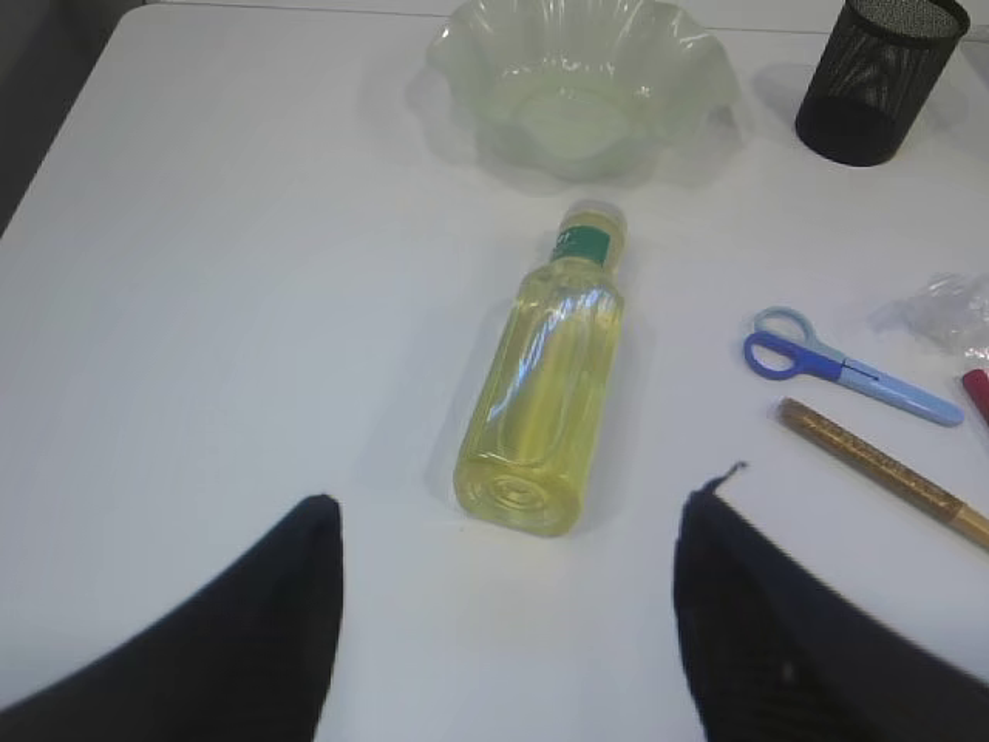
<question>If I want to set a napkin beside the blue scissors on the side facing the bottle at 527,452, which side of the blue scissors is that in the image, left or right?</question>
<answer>Left</answer>
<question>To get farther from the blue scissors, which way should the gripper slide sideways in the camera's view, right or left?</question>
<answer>Left</answer>
